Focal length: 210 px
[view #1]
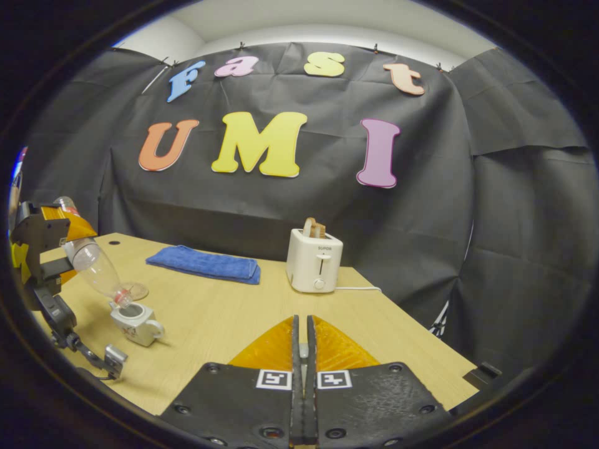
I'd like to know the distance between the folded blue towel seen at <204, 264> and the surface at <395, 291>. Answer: 70.4 cm.
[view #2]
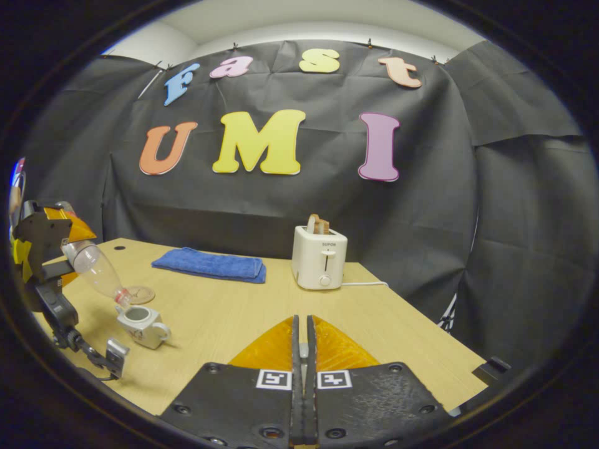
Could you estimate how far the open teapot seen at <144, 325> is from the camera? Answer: 18.0 cm.
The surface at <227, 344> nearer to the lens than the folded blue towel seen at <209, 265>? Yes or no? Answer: Yes.
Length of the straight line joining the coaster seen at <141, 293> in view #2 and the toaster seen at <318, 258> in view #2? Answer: 45.8 cm.
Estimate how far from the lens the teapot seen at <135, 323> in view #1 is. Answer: 17.1 cm.
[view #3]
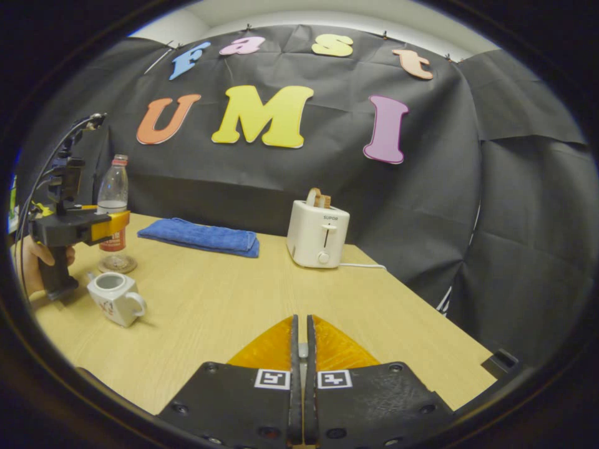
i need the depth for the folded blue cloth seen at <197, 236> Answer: 53.1 cm.
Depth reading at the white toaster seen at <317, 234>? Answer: 49.7 cm.
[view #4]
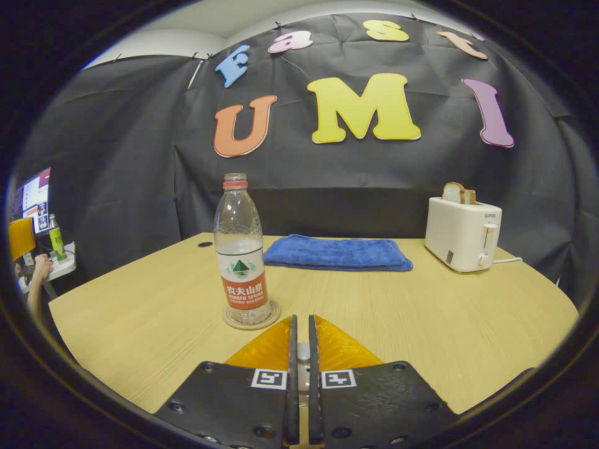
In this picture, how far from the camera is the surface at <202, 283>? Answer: 38.9 cm.
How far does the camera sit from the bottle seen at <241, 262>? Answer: 22.5 cm.
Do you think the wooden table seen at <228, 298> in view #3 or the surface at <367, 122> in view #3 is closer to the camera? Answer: The wooden table seen at <228, 298> in view #3.
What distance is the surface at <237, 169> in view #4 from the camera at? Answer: 79.2 cm.
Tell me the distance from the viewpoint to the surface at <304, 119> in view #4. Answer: 66.0 cm.
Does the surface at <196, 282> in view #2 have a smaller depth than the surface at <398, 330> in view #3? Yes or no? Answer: No.
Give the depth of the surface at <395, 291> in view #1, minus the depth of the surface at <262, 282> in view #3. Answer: 31.9 cm.
